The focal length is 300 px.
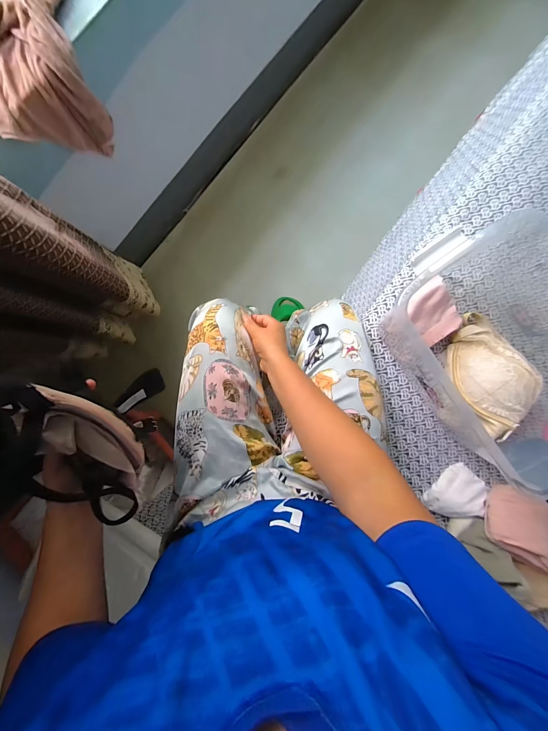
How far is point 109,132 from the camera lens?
59.6 cm

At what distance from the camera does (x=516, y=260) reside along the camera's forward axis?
1.793 feet

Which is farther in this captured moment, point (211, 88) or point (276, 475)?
point (211, 88)

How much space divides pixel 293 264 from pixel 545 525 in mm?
927

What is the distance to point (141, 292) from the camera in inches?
31.13

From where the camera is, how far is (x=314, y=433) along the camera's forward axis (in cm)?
37.4

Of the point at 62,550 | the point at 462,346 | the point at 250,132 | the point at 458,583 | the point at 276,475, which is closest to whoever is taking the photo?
the point at 458,583

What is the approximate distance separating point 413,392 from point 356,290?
13.46 inches

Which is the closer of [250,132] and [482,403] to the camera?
[482,403]

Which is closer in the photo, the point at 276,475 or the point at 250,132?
the point at 276,475

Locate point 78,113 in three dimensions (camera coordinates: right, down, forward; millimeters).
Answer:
(-355, -457, 540)

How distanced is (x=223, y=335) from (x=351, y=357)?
20.9 cm

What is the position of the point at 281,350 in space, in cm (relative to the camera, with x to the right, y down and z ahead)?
(1.2, -2.3, 45.4)

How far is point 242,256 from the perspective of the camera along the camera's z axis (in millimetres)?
1068

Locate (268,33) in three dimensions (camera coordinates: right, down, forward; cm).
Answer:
(-1.6, -88.5, 79.2)

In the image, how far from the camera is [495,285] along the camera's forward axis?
55.3 centimetres

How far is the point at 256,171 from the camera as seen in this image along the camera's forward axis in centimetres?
103.9

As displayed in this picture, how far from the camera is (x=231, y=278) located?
106.6 centimetres

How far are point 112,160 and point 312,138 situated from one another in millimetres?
708

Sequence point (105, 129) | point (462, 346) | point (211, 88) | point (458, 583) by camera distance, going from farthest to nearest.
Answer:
point (211, 88) → point (105, 129) → point (462, 346) → point (458, 583)

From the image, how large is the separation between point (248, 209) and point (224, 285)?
28.0 cm

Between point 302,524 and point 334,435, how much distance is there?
0.10 metres

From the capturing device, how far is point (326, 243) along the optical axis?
1.03 meters
